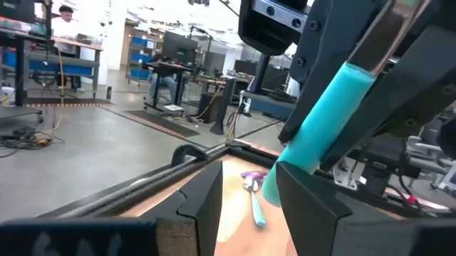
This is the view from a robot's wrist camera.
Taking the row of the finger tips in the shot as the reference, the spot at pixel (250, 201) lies below it.
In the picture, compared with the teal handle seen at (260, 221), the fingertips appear higher.
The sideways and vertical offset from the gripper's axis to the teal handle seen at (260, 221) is 4 cm to the right and 20 cm down.
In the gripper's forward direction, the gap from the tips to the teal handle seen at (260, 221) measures 19 cm.
